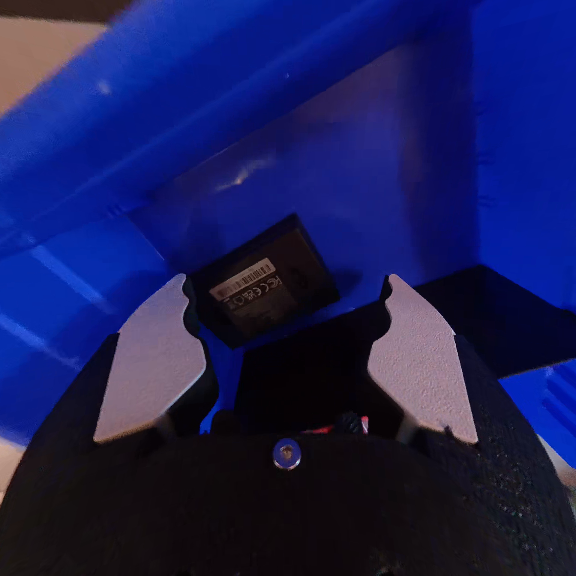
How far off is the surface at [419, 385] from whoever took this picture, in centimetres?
About 6.8 centimetres from the camera.
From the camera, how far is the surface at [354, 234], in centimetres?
The surface at [354, 234] sits about 14.6 centimetres away.
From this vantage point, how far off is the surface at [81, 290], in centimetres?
Depth: 10.2 centimetres.
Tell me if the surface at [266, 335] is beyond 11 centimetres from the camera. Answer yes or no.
yes
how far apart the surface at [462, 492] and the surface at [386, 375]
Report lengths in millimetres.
29 millimetres
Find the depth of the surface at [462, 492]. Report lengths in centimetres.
Somewhere near 4.5 centimetres.
